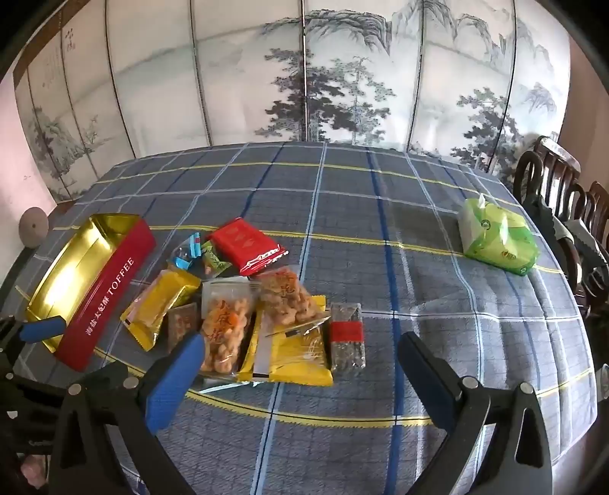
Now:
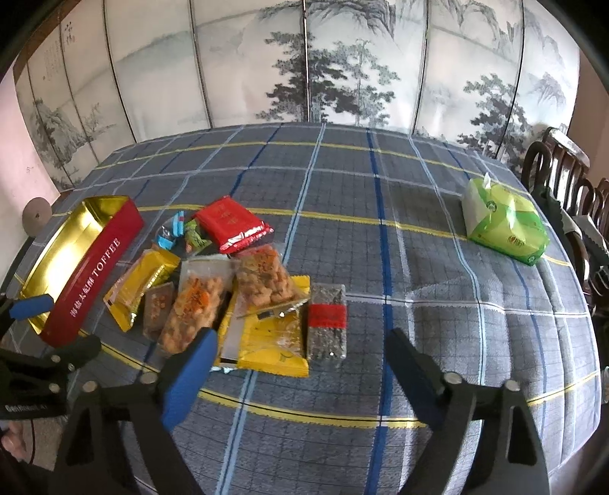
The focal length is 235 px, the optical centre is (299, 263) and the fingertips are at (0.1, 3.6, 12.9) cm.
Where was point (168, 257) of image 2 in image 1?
[187, 278]
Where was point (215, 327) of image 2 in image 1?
[244, 345]
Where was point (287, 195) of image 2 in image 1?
[297, 218]
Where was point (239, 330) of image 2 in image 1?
[269, 347]
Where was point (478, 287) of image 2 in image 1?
[475, 299]
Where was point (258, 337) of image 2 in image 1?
[286, 353]
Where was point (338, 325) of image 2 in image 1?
[357, 339]
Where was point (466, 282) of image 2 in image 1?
[464, 296]
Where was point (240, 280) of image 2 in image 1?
[266, 301]
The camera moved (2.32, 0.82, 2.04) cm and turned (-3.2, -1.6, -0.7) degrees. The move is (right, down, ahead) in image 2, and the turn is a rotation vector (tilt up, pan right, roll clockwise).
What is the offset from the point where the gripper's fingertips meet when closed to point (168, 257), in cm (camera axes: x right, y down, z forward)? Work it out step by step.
In image 1: (187, 278)
Lens distortion: too large to triangulate
Depth ≈ 22.0 cm
Right of the camera ≈ -13.9 cm
Down from the camera ≈ -0.6 cm
Offset = (right, down, depth) - fingertips = (-13.9, -0.6, 22.0) - (0.1, 3.6, 12.9) = (-14.0, -4.2, 9.1) cm
Would the fingertips close on that exact spot? no
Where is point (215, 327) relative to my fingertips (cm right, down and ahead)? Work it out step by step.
In image 1: (244, 345)
Lens distortion: small
Without the rotation = (244, 345) rotated by (3.2, 1.6, 0.7) degrees = (251, 329)
Shift in x = 251 - 215 = 36 px
Pixels from centre = 251 - 299 = -48 px
Depth = (focal length · move right - pixels from centre · move ahead) / shift = (235 · 2.32 - (-48) · 2.04) / 36 = (545.2 - (-97.92)) / 36 = 643.12 / 36 = 17.9 cm
Right of the camera ≈ -6.9 cm
Down from the camera ≈ 5.2 cm
Offset = (right, down, depth) - fingertips = (-6.9, 5.2, 17.9) - (0.1, 3.6, 12.9) = (-7.0, 1.6, 5.0) cm
Would the fingertips close on that exact spot? no
